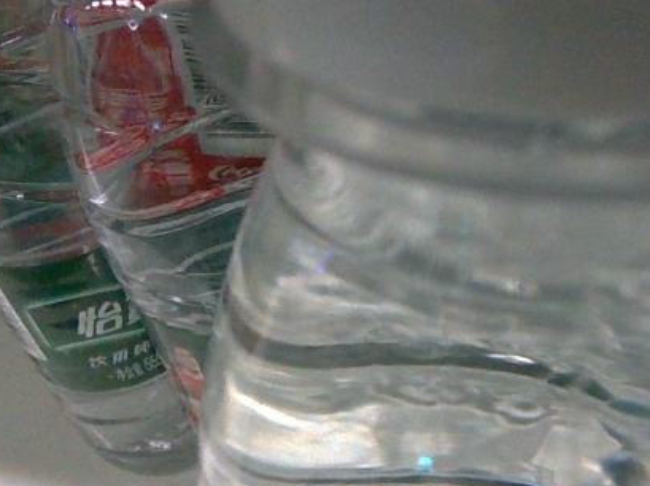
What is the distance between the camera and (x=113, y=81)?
11.9 centimetres

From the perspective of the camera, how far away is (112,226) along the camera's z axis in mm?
136

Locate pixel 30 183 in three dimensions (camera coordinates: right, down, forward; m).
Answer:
(-0.069, -0.014, 0.159)

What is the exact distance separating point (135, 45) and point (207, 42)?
1.7cm

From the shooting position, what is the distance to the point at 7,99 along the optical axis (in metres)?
0.15

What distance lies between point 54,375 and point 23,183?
0.228 feet

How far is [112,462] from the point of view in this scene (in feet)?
0.81

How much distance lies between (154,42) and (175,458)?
171 millimetres

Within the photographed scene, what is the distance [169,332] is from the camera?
0.483 ft

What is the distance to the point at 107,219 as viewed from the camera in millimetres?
135

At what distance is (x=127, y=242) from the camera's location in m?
0.14

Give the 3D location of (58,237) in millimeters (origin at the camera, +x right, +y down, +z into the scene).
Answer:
(-66, -1, 166)

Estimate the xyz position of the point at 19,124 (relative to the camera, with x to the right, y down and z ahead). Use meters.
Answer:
(-0.068, -0.027, 0.151)

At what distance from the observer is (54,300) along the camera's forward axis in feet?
0.58

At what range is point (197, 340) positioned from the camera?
14.7 centimetres
